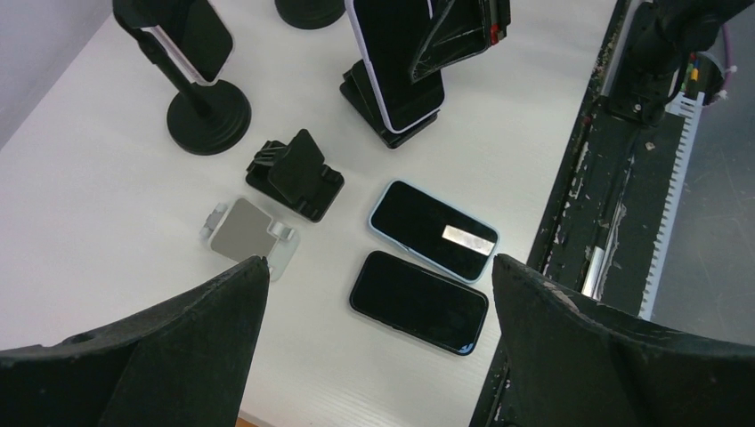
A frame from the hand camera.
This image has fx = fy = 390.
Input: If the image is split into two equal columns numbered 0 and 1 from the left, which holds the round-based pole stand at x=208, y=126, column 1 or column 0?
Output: column 0
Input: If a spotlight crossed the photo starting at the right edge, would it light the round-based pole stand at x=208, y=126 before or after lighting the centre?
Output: after
